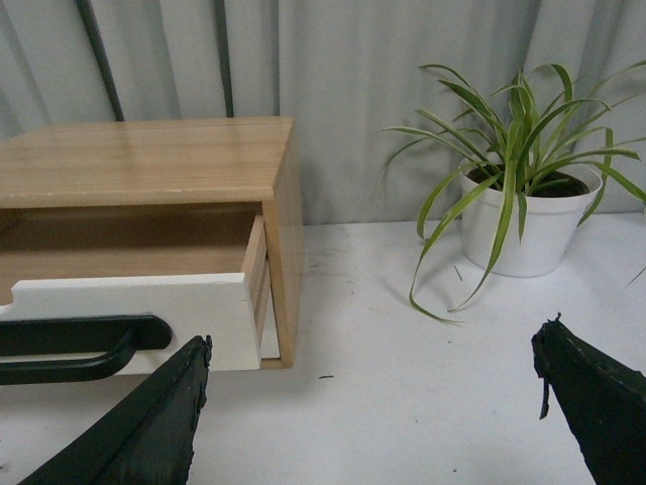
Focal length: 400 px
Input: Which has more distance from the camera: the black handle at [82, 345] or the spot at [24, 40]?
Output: The spot at [24, 40]
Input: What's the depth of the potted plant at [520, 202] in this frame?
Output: About 46.1cm
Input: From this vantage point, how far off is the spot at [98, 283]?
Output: About 23.8cm
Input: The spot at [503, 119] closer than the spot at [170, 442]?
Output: Nope
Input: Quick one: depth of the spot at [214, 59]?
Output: About 54.5cm
